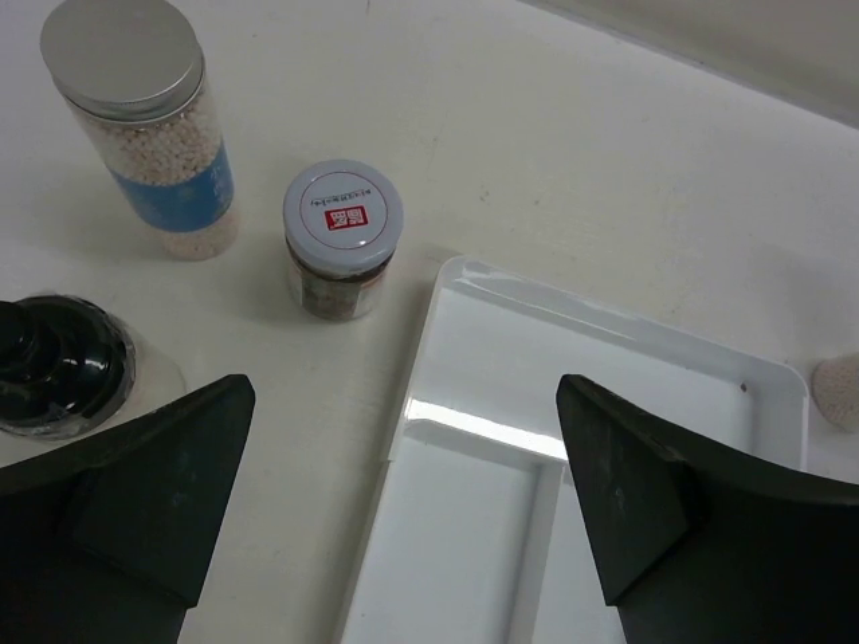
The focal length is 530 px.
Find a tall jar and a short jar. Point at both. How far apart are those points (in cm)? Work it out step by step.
Tall jar: pixel (148, 134), depth ~ 22.1 cm
Short jar: pixel (342, 240), depth ~ 26.1 cm
Difference across the image ~ 8.6 cm
Depth difference = 26.1 - 22.1 = 4.0 cm
Straight-line distance = sqrt(difference across the image**2 + depth difference**2) = sqrt(8.6**2 + 4.0**2) = 9.5 cm
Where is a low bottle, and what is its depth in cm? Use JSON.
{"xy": [61, 369], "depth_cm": 19.4}
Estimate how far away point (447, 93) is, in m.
0.42
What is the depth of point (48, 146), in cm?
34.2
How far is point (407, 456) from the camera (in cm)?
32.7
